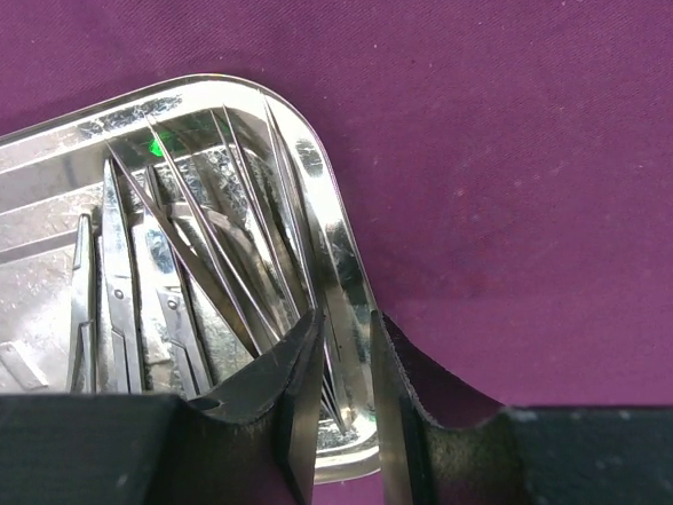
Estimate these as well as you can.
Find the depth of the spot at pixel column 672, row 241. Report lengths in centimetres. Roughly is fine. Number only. 14
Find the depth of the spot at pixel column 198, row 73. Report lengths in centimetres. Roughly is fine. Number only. 13
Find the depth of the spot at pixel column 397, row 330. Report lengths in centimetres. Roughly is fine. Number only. 12
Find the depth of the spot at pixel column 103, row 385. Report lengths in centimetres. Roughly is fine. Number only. 19
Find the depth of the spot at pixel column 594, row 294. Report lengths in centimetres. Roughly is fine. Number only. 15
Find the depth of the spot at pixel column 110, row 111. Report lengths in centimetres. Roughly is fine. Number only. 14
